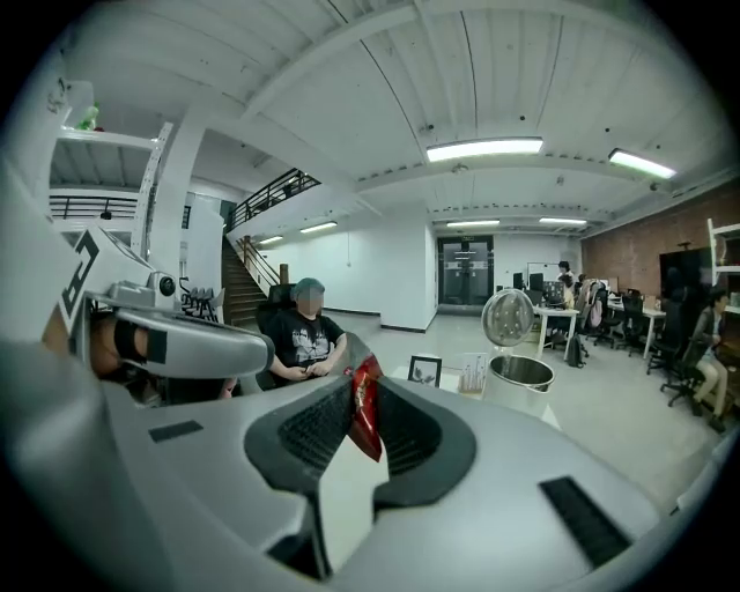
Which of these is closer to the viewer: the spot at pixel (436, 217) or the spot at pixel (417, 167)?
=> The spot at pixel (417, 167).
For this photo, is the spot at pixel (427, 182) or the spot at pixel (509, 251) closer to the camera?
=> The spot at pixel (427, 182).
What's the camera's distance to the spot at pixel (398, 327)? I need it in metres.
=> 3.89 meters.
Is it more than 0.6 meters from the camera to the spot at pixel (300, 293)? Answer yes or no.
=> Yes.
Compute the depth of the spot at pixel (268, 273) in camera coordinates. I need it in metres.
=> 4.14 meters.
